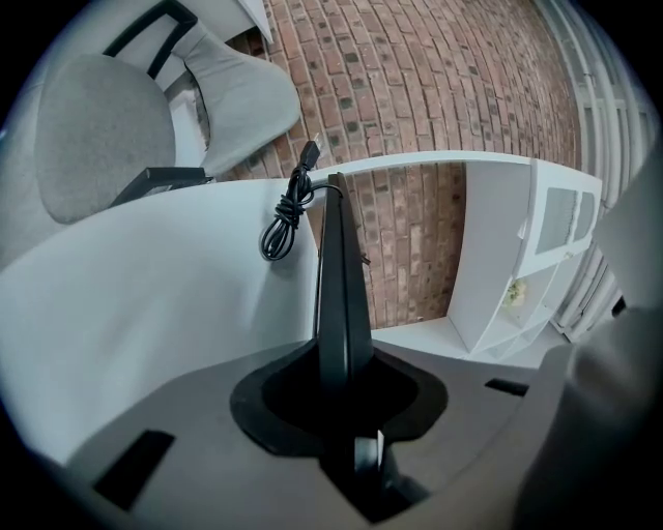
How far back from the lens is point x=281, y=287?
Answer:
17.8 cm
Quick check: how far is point x=236, y=138 from point x=267, y=341?
Answer:
46.7 cm
What depth would a depth sensor at the camera report for point x=305, y=136?
Answer:
43.1 cm
Give me the range from the camera to point x=213, y=178.
Answer:
23.8 cm
Where along the depth axis is point x=236, y=138, counting from the camera?
Answer:
29.9 cm
How far off is point x=281, y=287 from point x=305, y=136?
Answer:
51.9 cm
Estimate the distance from the camera to point x=267, y=341.
Answer:
13.5 cm
hey which is further back, point x=261, y=308 or point x=371, y=234
Answer:
point x=371, y=234
